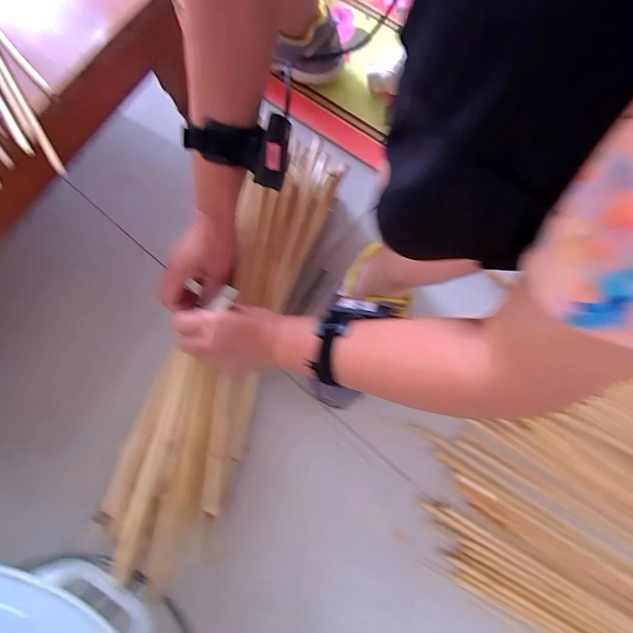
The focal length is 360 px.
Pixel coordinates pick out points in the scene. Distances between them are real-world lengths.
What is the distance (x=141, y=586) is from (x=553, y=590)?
1.662 ft

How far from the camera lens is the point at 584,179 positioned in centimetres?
11.5

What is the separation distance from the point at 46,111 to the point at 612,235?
0.482 meters

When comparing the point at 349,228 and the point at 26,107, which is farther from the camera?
the point at 349,228

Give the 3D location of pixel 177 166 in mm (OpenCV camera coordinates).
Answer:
(-284, -304, 723)

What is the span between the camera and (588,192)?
0.115m

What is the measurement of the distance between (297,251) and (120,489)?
0.352 metres

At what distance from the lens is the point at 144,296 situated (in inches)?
29.98

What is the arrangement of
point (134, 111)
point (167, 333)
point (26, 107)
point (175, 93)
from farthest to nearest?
point (167, 333), point (134, 111), point (175, 93), point (26, 107)

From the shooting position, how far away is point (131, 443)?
15.71 inches

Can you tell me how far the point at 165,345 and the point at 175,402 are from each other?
47.3 centimetres

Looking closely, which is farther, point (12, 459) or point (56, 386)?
point (56, 386)

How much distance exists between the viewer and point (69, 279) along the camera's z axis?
593 mm

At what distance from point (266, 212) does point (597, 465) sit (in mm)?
593

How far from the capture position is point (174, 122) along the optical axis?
70.3 centimetres

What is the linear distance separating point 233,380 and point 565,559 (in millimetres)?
498

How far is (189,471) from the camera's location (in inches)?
15.71

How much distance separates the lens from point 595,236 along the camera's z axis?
0.394ft

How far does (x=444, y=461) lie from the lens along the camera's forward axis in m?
0.497

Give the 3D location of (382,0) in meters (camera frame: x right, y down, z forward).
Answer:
(0.129, -0.617, 0.693)

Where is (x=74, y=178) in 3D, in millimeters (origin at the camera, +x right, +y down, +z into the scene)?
(-378, -215, 554)

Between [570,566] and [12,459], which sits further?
[12,459]

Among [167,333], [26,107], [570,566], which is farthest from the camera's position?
[167,333]
